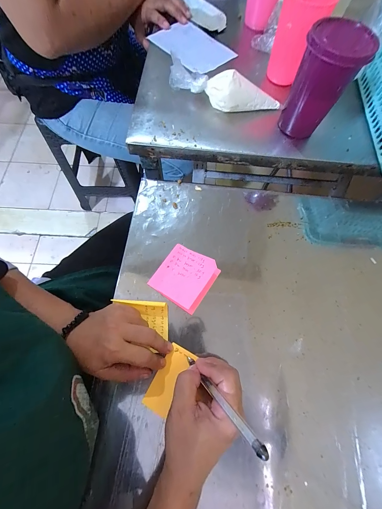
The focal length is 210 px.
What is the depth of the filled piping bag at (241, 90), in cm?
35.3
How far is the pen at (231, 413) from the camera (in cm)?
20.9
